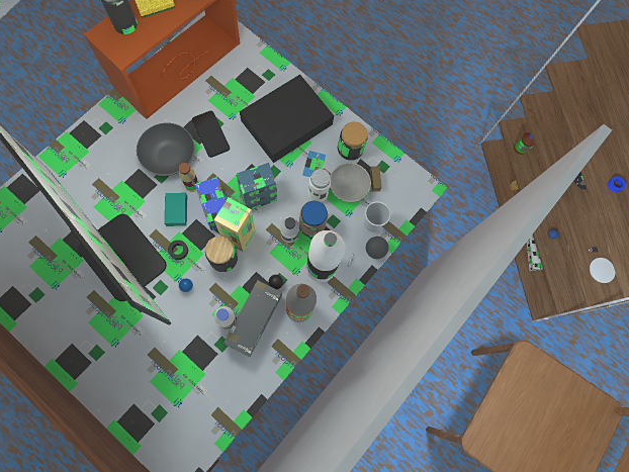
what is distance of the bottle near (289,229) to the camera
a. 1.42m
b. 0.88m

a

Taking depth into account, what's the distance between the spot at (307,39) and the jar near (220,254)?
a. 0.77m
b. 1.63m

b

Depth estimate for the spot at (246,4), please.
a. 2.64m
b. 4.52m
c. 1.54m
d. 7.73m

a

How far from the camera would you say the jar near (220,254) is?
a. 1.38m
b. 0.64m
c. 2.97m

a

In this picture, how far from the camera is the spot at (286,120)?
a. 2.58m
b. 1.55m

b

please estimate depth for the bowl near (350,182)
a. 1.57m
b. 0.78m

a

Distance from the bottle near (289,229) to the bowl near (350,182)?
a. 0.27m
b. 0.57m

a

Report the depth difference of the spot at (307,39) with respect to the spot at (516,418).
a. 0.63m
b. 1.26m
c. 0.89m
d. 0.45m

c

